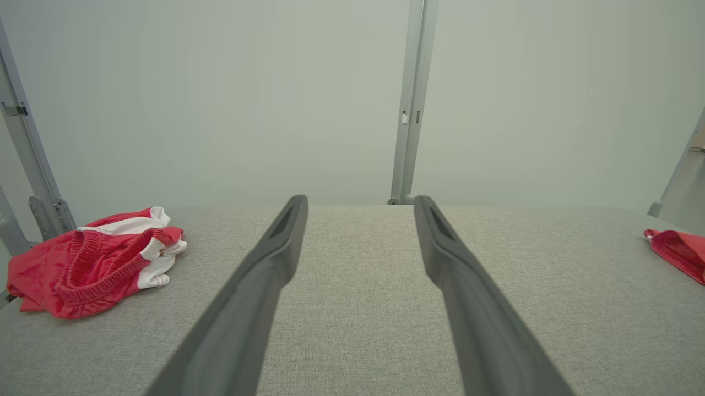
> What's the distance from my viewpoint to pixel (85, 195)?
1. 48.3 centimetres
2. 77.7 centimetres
2
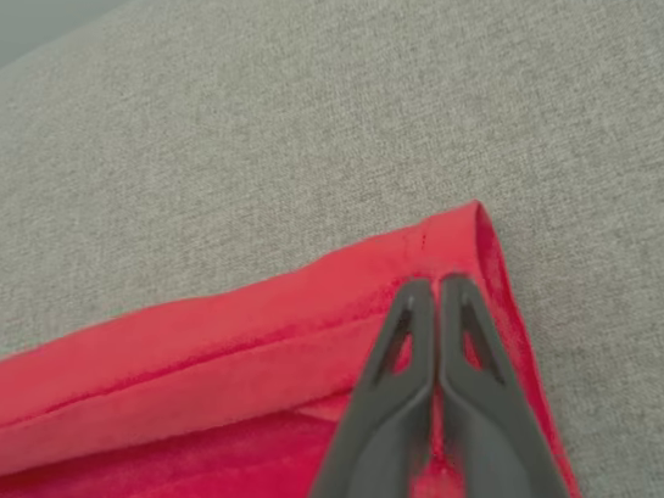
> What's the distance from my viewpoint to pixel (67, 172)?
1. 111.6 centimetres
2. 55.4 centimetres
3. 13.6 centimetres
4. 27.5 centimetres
4
